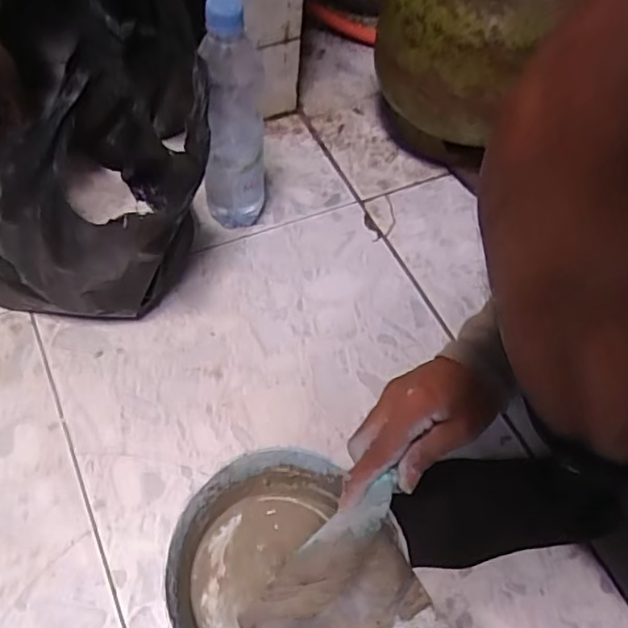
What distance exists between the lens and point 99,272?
21.31 inches

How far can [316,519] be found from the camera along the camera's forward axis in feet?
1.69

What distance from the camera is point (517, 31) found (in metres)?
0.62

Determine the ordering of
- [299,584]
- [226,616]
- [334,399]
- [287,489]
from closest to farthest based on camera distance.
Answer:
[299,584] < [226,616] < [287,489] < [334,399]

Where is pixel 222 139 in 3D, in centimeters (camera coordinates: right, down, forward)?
(-9.8, -17.6, 64.3)

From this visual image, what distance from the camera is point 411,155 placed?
79.7 centimetres

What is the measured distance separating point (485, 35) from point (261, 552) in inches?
20.91

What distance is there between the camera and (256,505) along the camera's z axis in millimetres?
517

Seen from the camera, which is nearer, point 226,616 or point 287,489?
point 226,616

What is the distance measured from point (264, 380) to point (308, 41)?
0.54 m

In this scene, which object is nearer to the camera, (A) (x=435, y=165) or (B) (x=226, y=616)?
(B) (x=226, y=616)

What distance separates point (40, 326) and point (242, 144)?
0.29 m

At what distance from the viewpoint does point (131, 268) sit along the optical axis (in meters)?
0.56

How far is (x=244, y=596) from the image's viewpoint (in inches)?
18.47

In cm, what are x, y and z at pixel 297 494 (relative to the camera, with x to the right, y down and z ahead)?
(-1.6, 16.4, 52.0)

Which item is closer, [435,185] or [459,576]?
[459,576]

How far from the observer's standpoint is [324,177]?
2.518 feet

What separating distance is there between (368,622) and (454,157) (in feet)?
1.90

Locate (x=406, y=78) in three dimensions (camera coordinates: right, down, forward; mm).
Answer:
(101, -257, 712)

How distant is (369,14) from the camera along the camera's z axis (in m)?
0.93

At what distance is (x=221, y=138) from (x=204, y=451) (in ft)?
1.06

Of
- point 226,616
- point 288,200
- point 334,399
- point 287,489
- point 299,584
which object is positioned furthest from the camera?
point 288,200

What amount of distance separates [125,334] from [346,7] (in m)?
0.58
